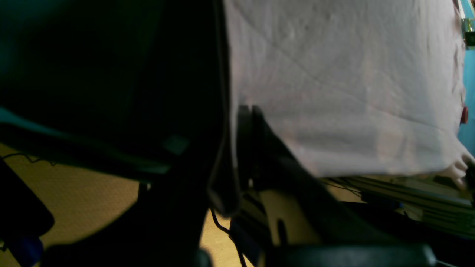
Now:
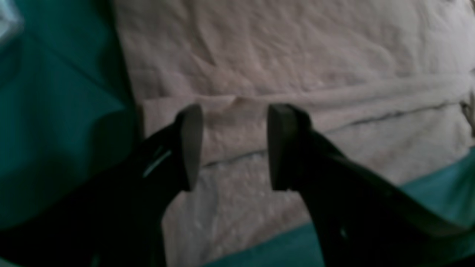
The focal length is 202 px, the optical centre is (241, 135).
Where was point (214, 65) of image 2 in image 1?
out of view
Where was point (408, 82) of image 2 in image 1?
out of view
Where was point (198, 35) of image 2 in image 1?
out of view
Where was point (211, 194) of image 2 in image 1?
out of view
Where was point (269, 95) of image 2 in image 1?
out of view
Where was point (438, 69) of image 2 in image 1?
out of view
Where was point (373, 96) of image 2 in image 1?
out of view
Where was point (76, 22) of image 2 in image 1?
out of view
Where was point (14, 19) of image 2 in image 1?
out of view
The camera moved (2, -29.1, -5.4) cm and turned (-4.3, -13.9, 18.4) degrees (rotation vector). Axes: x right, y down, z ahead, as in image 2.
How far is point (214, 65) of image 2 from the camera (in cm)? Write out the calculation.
Same point in image 1: out of view, so can't triangulate
Estimated depth ≈ 17.2 cm
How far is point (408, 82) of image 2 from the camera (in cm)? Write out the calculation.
Same point in image 1: out of view, so can't triangulate
Estimated depth ≈ 25.6 cm
